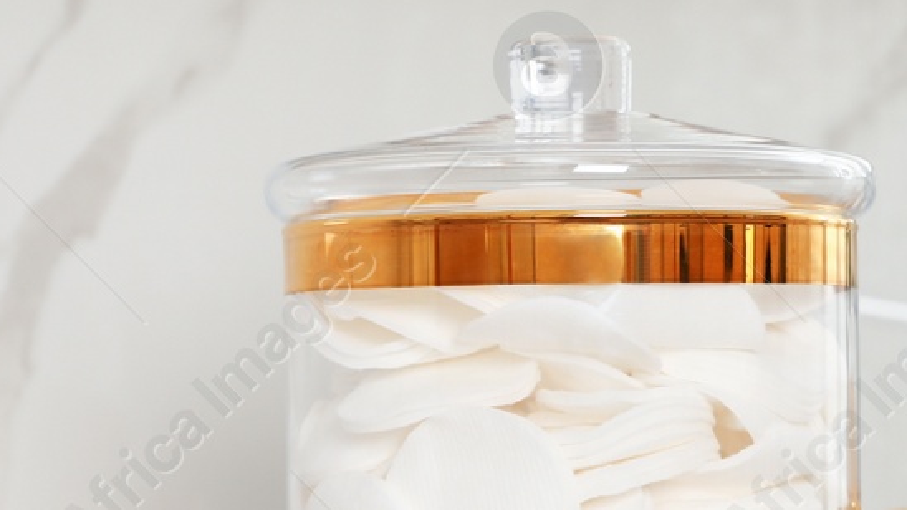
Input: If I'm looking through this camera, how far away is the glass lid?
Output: 103.6 cm
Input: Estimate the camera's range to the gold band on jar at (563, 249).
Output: 101.8 cm
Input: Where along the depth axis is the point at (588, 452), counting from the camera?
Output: 101.3 cm
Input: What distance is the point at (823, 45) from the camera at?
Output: 141.7 cm
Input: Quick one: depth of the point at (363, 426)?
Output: 103.4 cm
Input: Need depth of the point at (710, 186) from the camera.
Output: 103.7 cm
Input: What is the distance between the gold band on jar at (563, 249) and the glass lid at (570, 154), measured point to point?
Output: 3.1 cm
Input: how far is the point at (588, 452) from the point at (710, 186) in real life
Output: 8.0 cm
